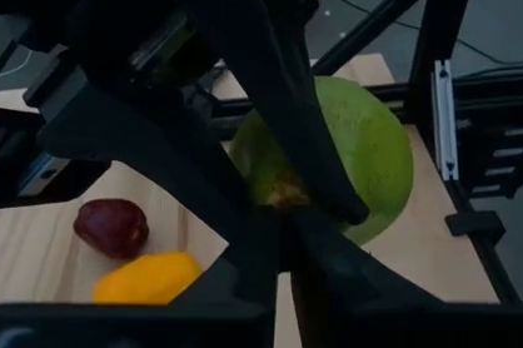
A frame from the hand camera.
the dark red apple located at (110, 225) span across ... 8.1 cm
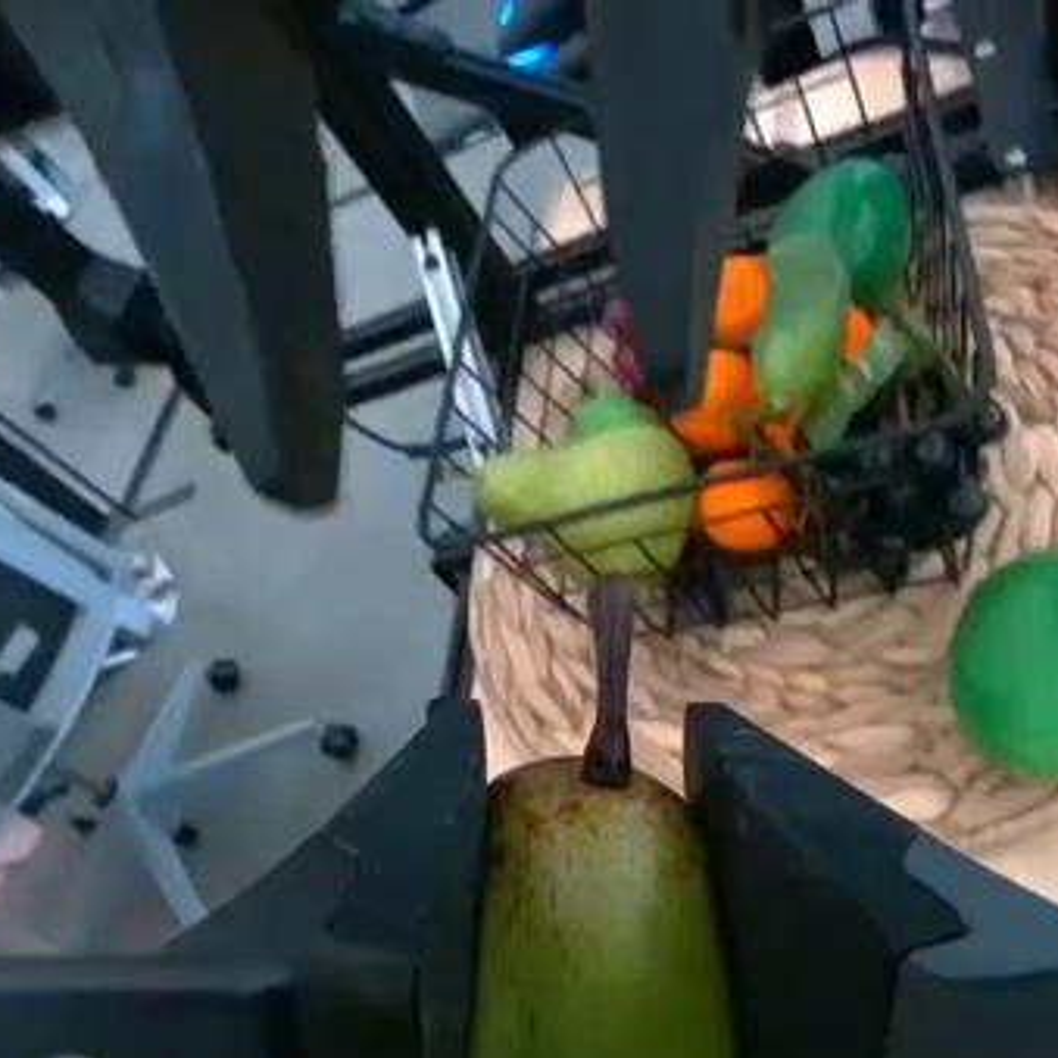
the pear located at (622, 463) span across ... 5.3 cm
